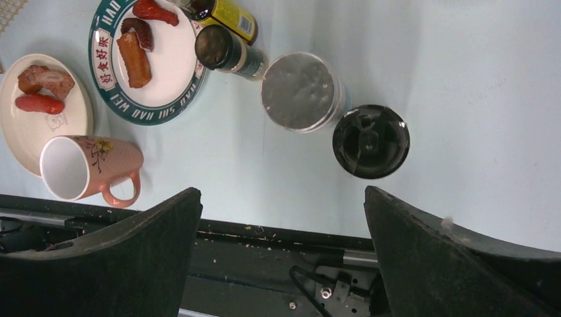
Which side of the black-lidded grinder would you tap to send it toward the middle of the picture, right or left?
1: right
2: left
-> 1
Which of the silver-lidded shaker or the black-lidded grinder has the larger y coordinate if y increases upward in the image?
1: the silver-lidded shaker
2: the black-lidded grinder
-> 1
